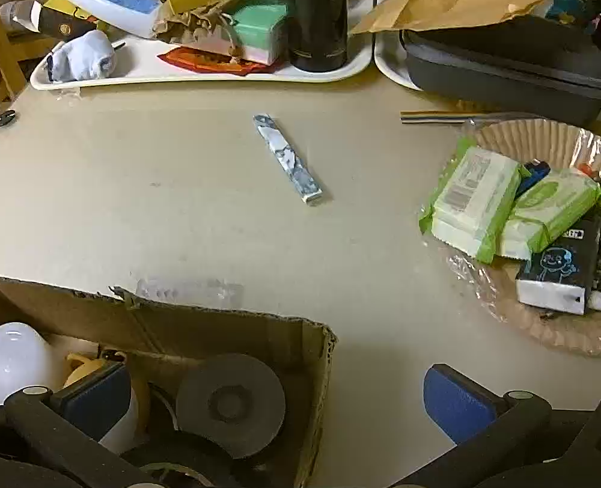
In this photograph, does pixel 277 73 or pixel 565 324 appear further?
pixel 277 73

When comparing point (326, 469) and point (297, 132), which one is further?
point (297, 132)

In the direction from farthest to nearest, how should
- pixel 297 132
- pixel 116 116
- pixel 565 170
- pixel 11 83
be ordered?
pixel 11 83
pixel 116 116
pixel 297 132
pixel 565 170

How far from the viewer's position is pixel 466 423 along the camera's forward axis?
0.320 feet

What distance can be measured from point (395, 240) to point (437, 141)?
122mm

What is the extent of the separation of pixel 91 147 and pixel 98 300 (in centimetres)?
24.2

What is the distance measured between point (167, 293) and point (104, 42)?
34.2 centimetres

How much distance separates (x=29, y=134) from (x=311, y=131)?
12.52 inches

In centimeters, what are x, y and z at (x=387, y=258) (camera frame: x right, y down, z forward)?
(6.2, 1.0, 31.7)

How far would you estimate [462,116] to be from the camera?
39.7 centimetres

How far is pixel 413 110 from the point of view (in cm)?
41.4

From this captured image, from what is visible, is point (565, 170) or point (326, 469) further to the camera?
point (565, 170)

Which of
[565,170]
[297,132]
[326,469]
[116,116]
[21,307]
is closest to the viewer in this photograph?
[326,469]

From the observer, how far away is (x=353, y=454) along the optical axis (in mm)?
240

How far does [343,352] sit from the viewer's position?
0.913 feet

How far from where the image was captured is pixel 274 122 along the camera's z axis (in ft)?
1.348

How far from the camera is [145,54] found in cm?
49.8

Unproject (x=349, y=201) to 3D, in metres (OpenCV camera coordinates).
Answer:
(0.038, -0.034, 0.350)

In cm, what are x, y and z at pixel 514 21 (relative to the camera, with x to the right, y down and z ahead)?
(20.9, -21.5, 36.3)

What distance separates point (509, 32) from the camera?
1.133ft

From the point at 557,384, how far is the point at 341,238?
0.611 ft

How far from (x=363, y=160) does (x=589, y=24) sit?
14.63 inches

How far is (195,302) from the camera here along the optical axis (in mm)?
302
